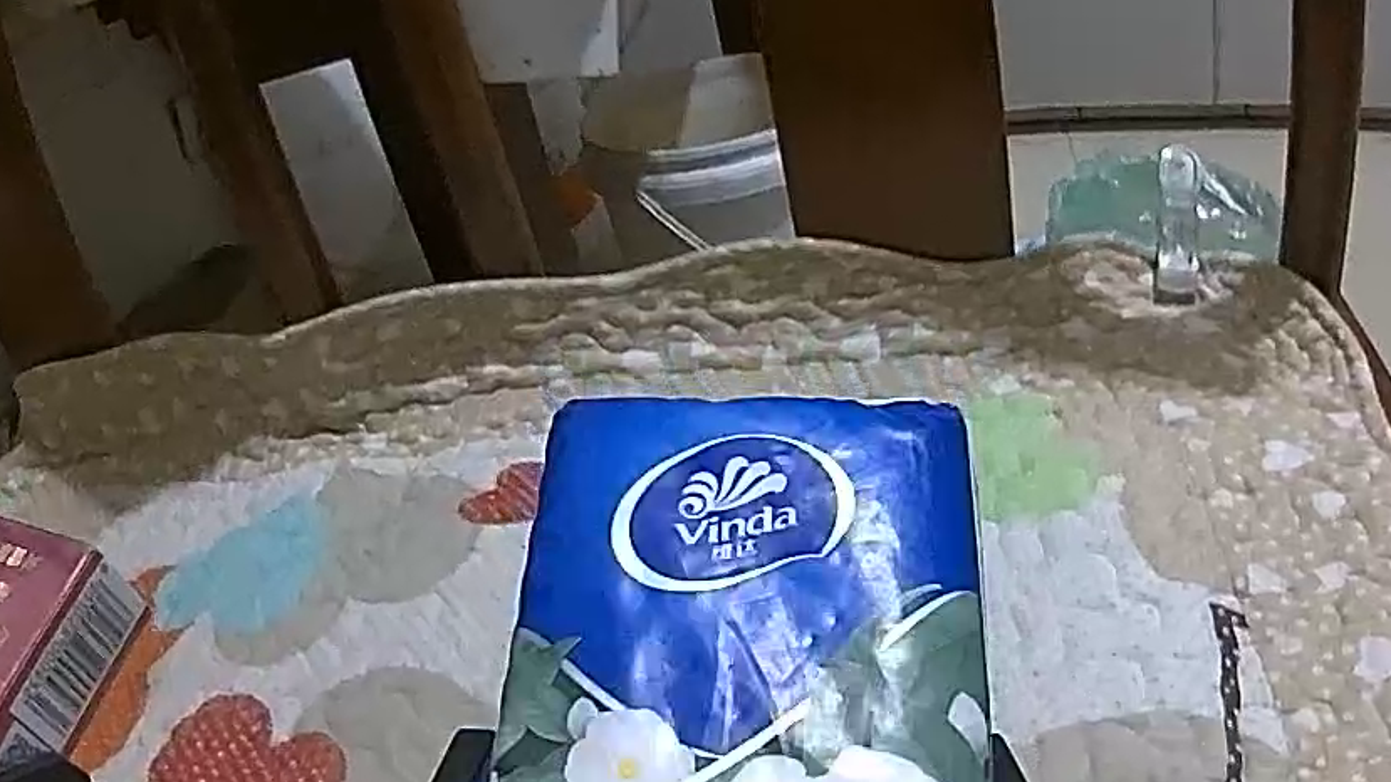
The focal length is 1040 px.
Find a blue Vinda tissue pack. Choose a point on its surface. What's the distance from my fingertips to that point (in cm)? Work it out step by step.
Where the fingertips would meet: at (728, 771), depth ≈ 12.9 cm
Blue Vinda tissue pack: at (744, 690), depth ≈ 10.1 cm
Ahead = object depth - fingertip depth = 10.1 - 12.9 = -2.8 cm
Right of the fingertips ≈ 0.1 cm
Down from the fingertips ≈ -1.6 cm
Total distance = √(ahead² + right² + down²) = √((-2.8)² + 0.1² + (-1.6)²) = 3.2 cm
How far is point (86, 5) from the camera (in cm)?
41.4
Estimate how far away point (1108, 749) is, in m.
0.266
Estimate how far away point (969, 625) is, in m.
0.106
